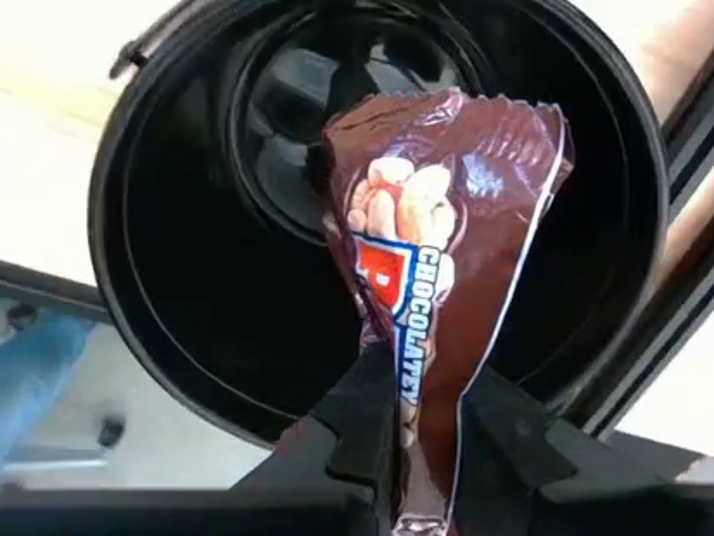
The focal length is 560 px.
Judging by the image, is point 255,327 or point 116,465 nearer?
point 255,327

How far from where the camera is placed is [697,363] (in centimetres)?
31.6

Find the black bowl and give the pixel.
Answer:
[170,128]

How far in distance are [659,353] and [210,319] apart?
239mm

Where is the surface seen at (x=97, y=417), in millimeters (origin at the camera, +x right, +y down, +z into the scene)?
(-617, 357, 1351)

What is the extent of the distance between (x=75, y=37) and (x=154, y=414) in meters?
1.269

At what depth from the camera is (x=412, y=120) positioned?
0.088 meters

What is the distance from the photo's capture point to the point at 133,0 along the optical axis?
21.6 centimetres

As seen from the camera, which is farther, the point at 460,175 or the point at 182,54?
the point at 182,54

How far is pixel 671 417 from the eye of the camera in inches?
13.39

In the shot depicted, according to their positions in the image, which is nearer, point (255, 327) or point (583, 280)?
point (583, 280)

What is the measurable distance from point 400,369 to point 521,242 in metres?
0.027

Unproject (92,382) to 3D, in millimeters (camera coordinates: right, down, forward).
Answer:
(-605, 264, 1302)

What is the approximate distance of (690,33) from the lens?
0.760 ft

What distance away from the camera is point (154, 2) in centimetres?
21.7

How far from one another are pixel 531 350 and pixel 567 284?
0.080ft

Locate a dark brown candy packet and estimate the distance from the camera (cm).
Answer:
(433, 215), 8.6 cm

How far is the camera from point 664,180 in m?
0.137

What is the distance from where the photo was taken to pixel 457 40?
0.213m
